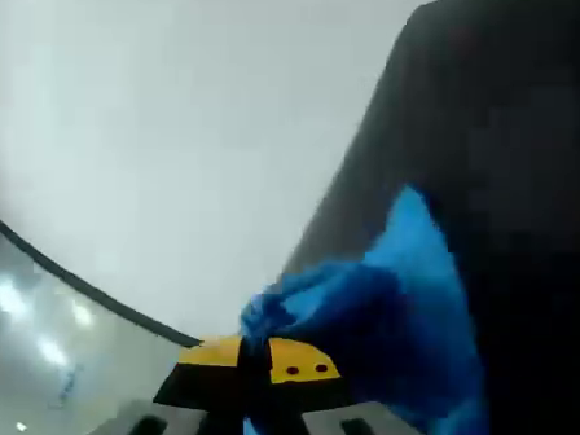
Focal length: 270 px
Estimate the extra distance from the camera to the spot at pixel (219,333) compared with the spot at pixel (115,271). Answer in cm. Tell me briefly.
13.5 cm more distance.
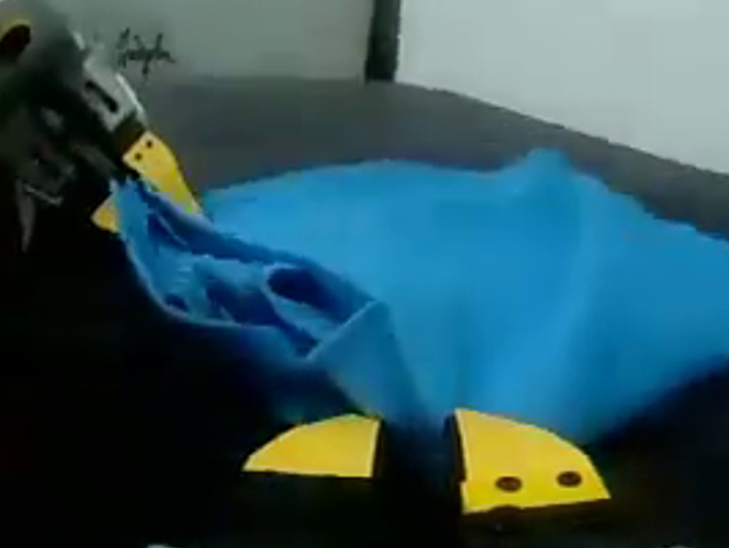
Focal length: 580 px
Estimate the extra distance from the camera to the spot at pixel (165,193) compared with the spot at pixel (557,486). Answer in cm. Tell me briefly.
19.7 cm more distance.
